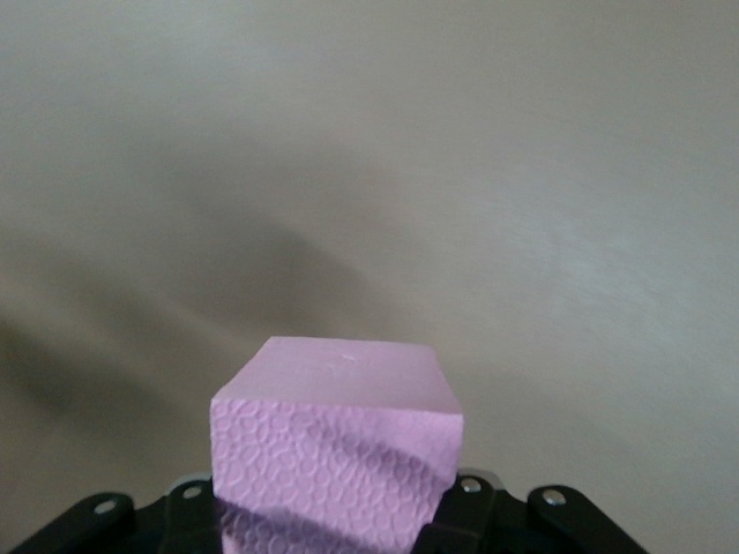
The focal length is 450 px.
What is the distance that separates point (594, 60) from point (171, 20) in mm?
255

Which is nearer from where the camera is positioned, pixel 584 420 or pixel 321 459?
pixel 321 459

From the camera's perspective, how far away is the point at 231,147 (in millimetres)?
283

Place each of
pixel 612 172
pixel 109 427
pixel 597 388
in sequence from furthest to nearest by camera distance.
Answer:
pixel 109 427 → pixel 597 388 → pixel 612 172

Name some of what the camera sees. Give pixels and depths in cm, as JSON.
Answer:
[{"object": "pink cube", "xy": [338, 450], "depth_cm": 10.7}]

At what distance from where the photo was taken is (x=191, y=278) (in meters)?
0.300

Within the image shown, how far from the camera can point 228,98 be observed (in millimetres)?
278

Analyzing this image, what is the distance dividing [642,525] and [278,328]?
0.914 ft

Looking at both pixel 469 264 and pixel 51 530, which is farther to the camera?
pixel 469 264

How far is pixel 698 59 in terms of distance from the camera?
9.80 inches

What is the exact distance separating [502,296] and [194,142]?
219mm

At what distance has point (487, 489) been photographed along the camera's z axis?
0.112 m

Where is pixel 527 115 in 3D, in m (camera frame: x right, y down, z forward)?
(0.092, -0.096, 0.263)

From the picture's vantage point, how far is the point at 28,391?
0.327 m

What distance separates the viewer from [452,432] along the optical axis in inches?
4.21

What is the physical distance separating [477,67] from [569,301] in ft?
0.501

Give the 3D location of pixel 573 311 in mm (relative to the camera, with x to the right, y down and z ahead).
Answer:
(126, 20, 279)

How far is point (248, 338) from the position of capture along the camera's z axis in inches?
11.92
